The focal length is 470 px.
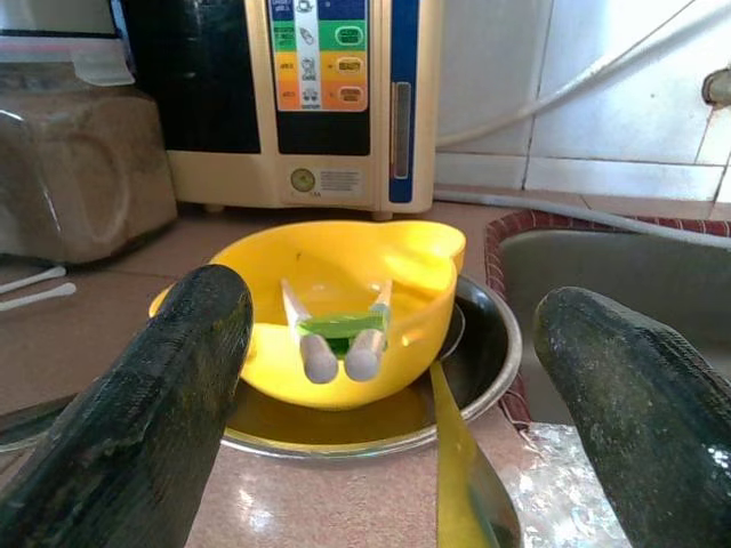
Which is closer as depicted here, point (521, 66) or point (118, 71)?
point (118, 71)

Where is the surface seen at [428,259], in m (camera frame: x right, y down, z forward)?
(0.031, -0.007, 0.226)

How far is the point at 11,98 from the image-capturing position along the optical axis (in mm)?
261

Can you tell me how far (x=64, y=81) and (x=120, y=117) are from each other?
0.035m

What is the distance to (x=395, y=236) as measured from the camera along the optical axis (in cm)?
23.8

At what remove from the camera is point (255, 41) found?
315mm

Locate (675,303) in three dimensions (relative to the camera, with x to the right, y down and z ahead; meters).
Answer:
(0.284, 0.027, 0.418)

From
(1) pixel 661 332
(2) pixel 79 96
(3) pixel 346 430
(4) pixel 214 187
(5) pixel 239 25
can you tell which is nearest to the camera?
(1) pixel 661 332

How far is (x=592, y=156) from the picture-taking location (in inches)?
18.24

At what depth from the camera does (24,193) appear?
0.907 feet

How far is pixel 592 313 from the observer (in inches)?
3.31

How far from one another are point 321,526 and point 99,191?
0.254m

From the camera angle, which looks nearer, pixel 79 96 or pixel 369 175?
pixel 79 96

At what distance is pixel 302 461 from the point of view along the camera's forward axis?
0.171 m

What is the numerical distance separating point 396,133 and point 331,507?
0.838 ft

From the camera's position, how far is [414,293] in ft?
0.758

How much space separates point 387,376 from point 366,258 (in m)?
0.088

